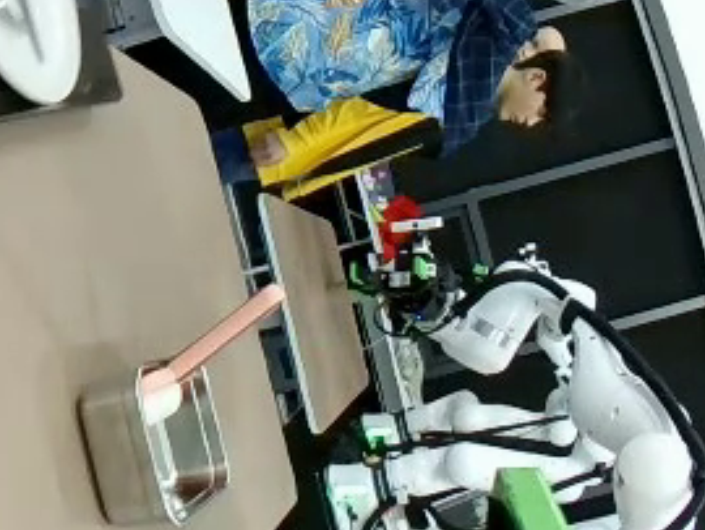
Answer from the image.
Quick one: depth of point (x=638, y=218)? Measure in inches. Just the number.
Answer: 178.8
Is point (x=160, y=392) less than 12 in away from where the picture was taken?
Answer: no
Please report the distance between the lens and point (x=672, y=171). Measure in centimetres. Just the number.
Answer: 448.5
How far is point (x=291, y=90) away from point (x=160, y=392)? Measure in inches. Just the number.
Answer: 58.0
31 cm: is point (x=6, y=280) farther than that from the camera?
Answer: yes
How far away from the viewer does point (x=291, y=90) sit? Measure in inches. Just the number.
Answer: 83.0
